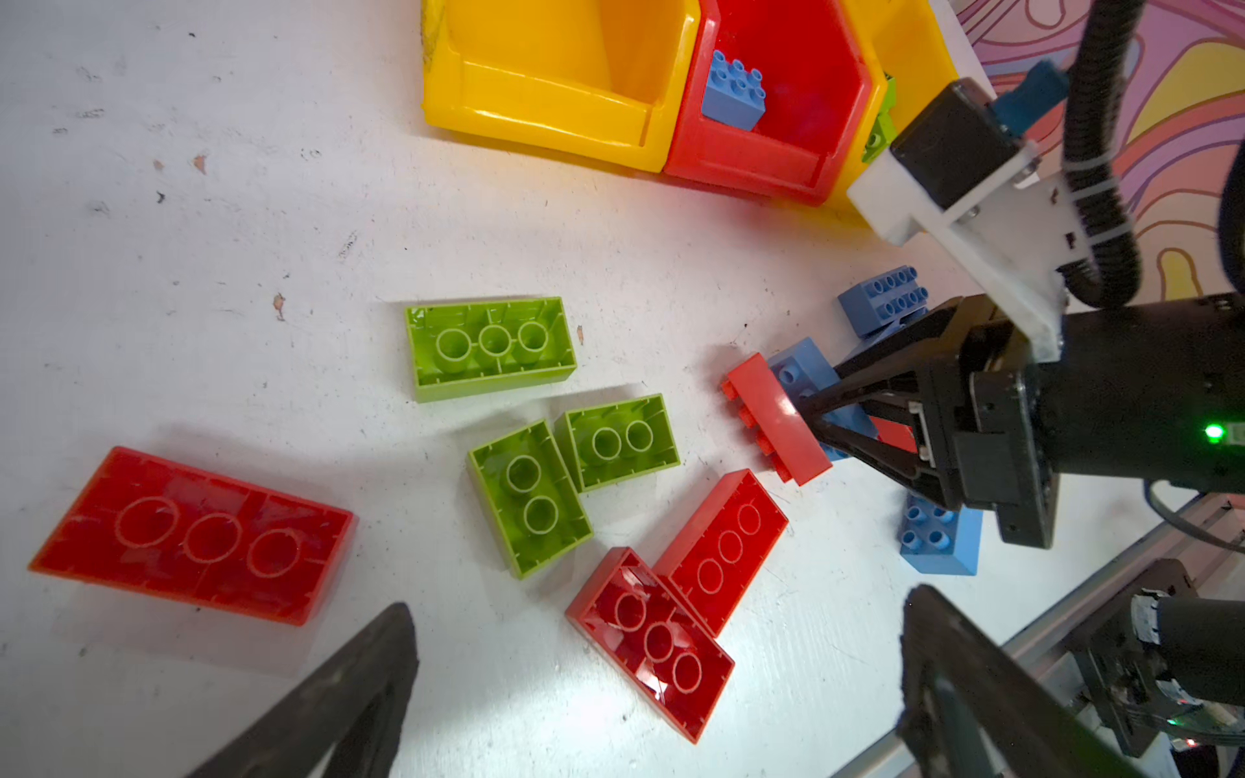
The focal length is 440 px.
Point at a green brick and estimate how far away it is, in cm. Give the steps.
Position in the image: (482, 347)
Edge pixels: (413, 355), (570, 337)
Size in the image = √((570 − 413)² + (355 − 337)²) = 158 px
Physical size ≈ 6.3 cm
Depth = focal length × physical size / size in the image = 440 × 6.3 / 158 = 17.5 cm
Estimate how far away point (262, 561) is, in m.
0.131
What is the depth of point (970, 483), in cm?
16.6
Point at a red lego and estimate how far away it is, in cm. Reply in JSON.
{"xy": [179, 533], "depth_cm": 12.5}
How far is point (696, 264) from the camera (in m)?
0.266
